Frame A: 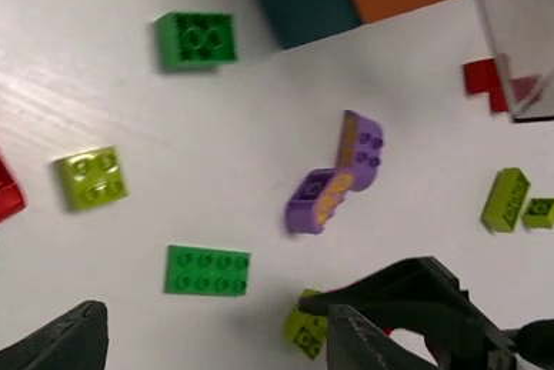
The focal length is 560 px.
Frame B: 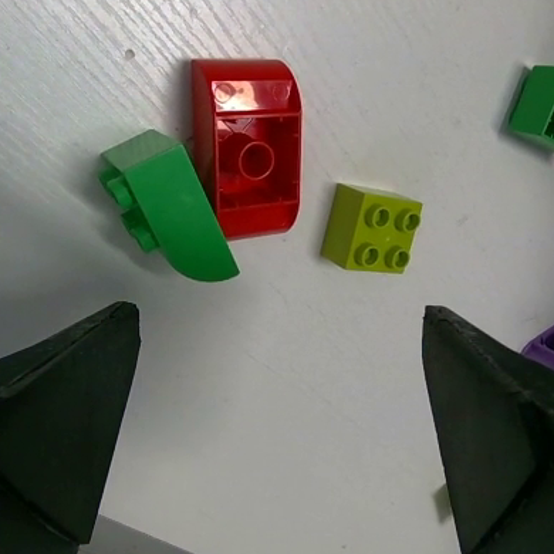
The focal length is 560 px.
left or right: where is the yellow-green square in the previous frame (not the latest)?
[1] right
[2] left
2
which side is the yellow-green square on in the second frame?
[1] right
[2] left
1
